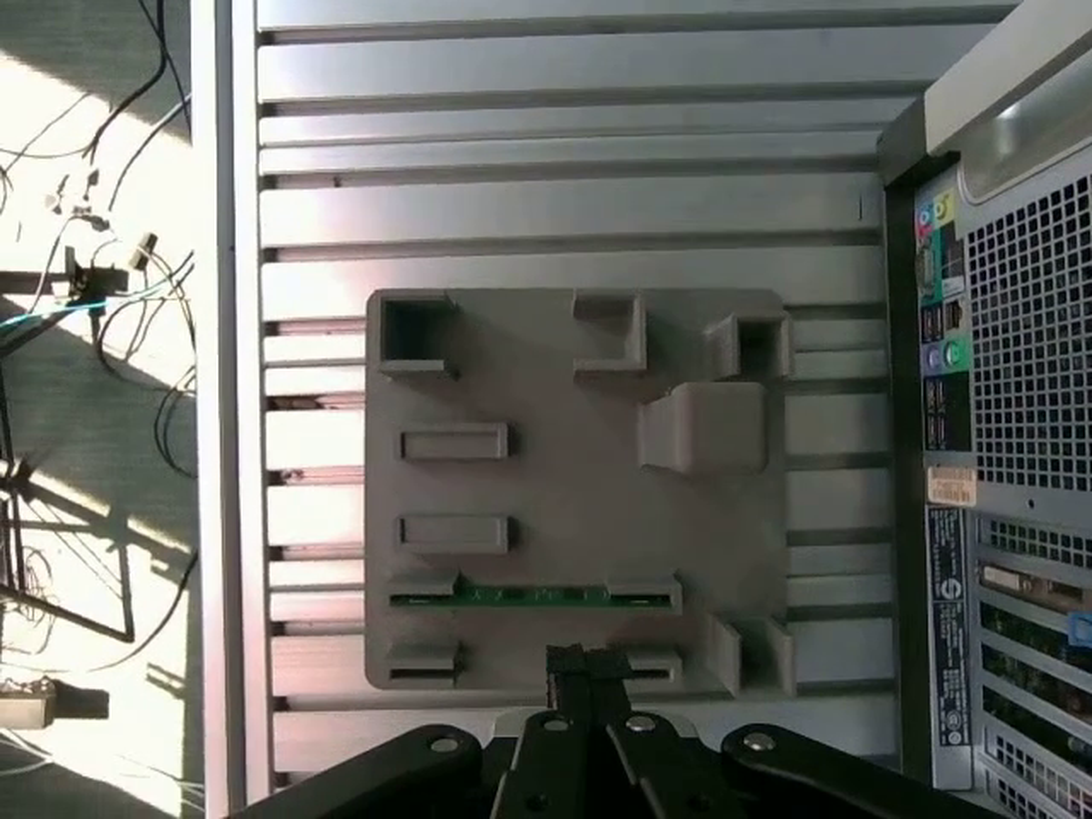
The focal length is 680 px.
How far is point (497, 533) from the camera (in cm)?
33.7
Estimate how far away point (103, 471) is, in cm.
118.9
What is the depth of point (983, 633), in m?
0.320
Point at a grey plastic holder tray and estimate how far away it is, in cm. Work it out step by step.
Pixel: (574, 459)
Opposite edges: (365, 492), (784, 492)
Apparent span = 784 − 365 = 419 px
True span ≈ 21.5 cm
Distance = focal length × true span ÷ apparent span = 680 × 21.5 ÷ 419 = 34.9 cm
